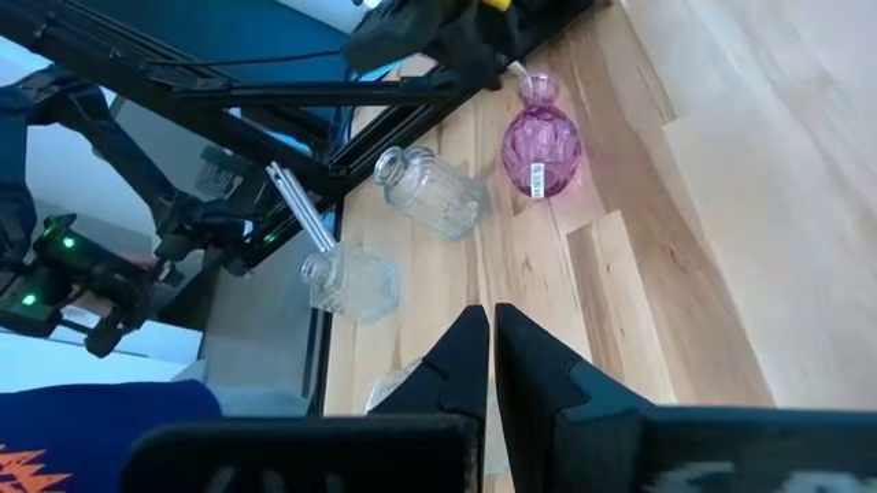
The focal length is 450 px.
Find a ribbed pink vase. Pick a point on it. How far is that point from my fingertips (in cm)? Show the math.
Where the fingertips would meet: pixel (489, 322), depth ≈ 10.9 cm
Ribbed pink vase: pixel (540, 138), depth ≈ 32.3 cm
Forward = object depth - fingertip depth = 32.3 - 10.9 = 21.4 cm
Right of the fingertips ≈ 5.8 cm
Down from the fingertips ≈ -9.7 cm
Distance = √(forward² + right² + down²) = √(21.4² + 5.8² + (-9.7)²) = 24.2 cm
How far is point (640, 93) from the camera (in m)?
0.335
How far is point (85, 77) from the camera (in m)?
0.445
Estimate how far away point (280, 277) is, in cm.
274.9
